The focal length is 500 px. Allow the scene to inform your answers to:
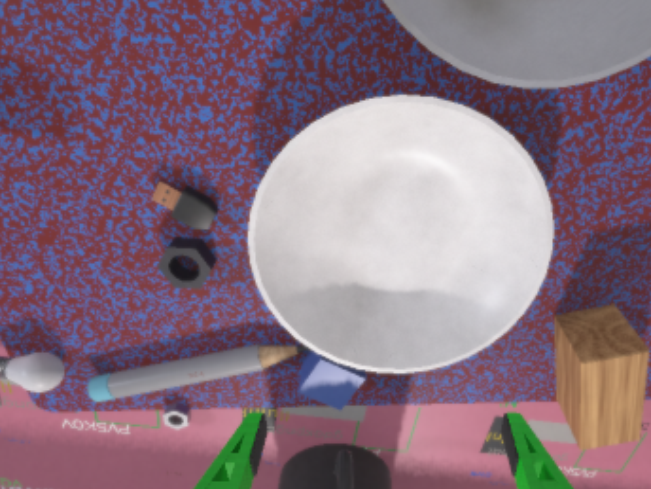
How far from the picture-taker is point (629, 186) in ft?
0.867

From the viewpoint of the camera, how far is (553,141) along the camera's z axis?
0.258 metres

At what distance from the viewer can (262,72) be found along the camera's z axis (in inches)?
10.19

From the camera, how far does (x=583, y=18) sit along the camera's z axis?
0.220 m

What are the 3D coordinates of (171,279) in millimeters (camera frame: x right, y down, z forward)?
(-85, 22, 298)

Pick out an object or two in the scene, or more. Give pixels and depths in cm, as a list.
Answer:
- nut (178, 270): 30.4 cm
- marker (188, 370): 32.5 cm
- bowl (400, 234): 28.4 cm
- plug (186, 205): 28.1 cm
- block (328, 380): 30.0 cm

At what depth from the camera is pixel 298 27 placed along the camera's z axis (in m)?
0.249

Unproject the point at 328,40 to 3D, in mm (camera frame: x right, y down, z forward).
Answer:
(4, -94, 250)

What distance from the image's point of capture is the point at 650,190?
0.264 metres

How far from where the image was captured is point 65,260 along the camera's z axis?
31.4 centimetres

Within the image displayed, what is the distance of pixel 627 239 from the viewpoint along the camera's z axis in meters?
0.277
